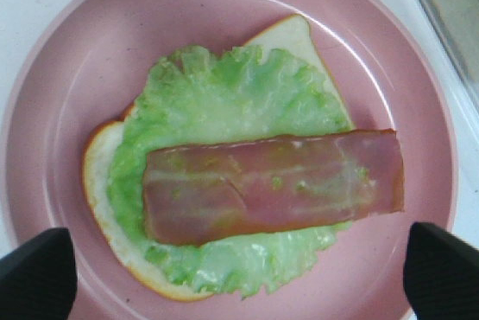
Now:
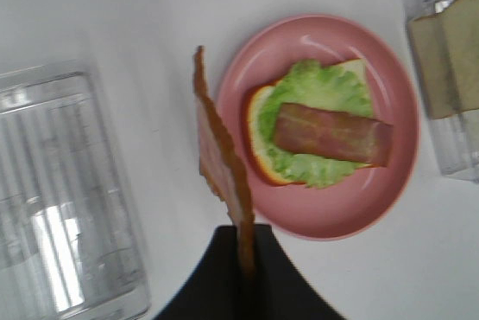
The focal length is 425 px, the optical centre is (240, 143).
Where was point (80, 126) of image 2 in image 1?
out of view
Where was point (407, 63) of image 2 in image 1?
out of view
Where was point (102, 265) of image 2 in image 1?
out of view
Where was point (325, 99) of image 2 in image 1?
[241, 118]
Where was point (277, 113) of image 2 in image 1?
[144, 175]
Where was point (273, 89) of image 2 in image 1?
[123, 128]
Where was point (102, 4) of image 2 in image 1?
out of view
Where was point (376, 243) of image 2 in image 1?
out of view
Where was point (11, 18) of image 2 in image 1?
out of view
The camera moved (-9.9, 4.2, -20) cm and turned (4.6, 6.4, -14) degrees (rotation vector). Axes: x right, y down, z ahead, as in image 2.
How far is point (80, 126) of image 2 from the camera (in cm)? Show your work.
Same point in image 1: out of view, so can't triangulate
Estimated depth ≈ 35.8 cm
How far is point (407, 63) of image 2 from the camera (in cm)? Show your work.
Same point in image 1: out of view, so can't triangulate
Estimated depth ≈ 45.9 cm
